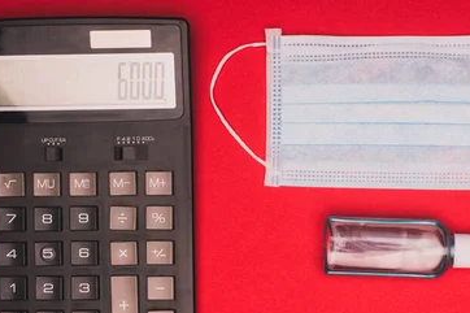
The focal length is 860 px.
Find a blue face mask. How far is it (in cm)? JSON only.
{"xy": [413, 111], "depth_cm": 51.7}
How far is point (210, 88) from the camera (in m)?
0.524
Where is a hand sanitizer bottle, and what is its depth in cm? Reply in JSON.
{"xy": [408, 248], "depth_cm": 51.3}
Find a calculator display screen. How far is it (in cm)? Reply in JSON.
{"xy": [64, 83], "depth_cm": 50.6}
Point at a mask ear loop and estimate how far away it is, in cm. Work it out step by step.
Position in the image: (214, 101)
Opposite edges: (229, 52), (253, 159)
Size in pixels = √((253 − 229)² + (159 − 52)²) = 110 px
Actual size ≈ 6.6 cm
Depth = focal length × actual size / size in pixels = 860 × 6.6 / 110 = 51.6 cm
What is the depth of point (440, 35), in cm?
51.8
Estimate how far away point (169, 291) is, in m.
0.510
